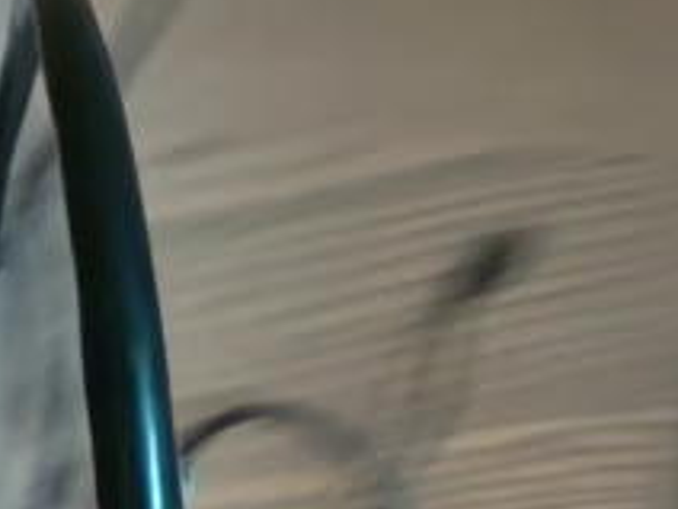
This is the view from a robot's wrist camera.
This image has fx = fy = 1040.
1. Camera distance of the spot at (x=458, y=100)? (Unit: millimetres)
That's 464mm.
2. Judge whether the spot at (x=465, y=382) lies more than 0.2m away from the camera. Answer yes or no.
Yes
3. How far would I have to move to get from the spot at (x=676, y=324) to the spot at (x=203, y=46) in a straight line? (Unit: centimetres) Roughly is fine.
Looks like 29cm.
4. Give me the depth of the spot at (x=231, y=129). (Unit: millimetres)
That's 383mm.
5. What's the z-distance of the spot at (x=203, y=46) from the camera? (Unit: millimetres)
It's roughly 380mm from the lens.
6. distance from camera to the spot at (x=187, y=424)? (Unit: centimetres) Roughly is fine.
It's roughly 36cm from the lens.
